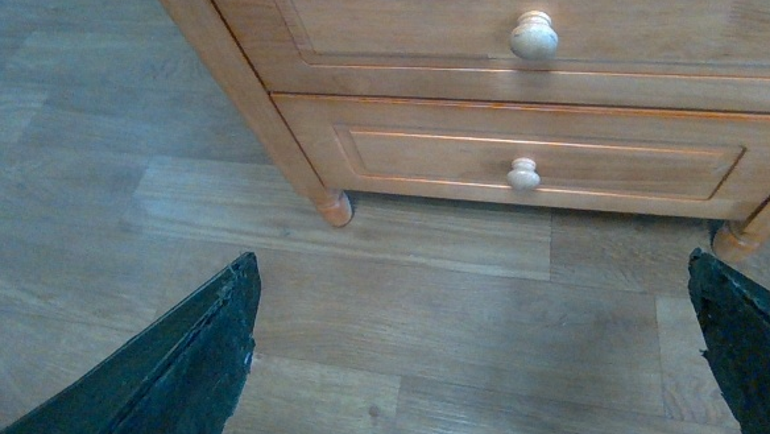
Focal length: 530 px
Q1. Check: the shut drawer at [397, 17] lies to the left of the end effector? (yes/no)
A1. Yes

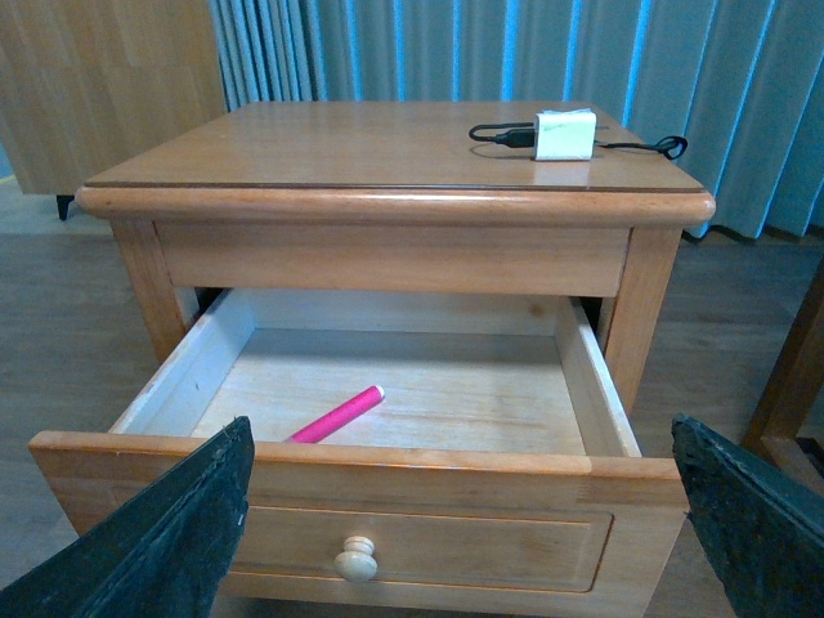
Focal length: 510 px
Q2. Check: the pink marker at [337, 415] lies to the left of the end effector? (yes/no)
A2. Yes

